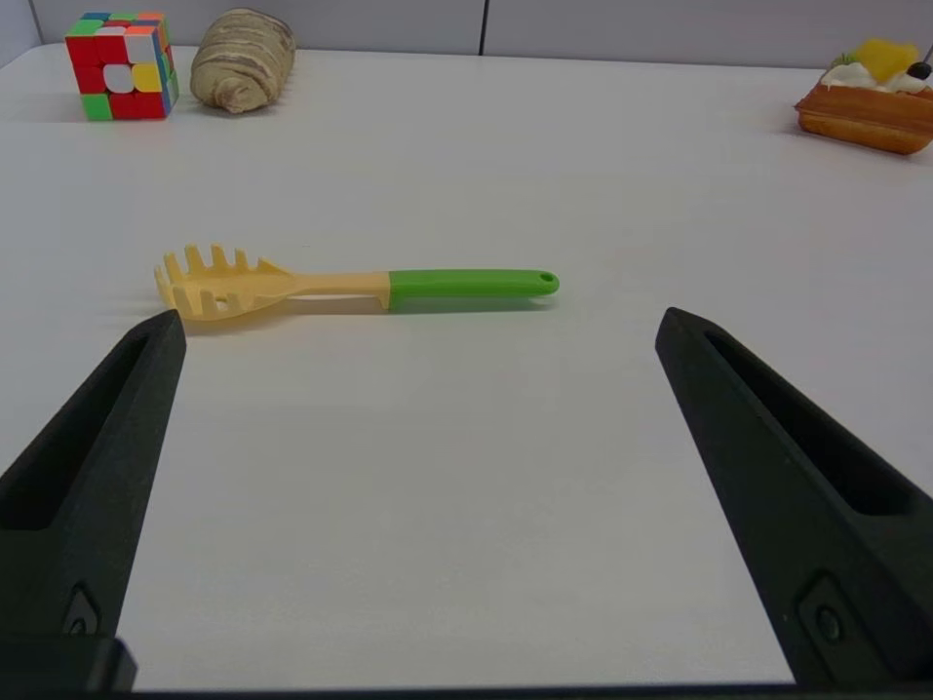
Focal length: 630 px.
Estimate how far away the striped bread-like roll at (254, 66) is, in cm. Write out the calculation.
Real size ≈ 6.4 cm
Opposite edges: (200, 45), (286, 79)
Apparent size = √((286 − 200)² + (79 − 45)²) = 92 px
Distance = focal length × real size / apparent size = 630 × 6.4 / 92 = 43.8 cm
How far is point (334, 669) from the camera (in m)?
0.17
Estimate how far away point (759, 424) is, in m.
0.09
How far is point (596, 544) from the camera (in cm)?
19.4
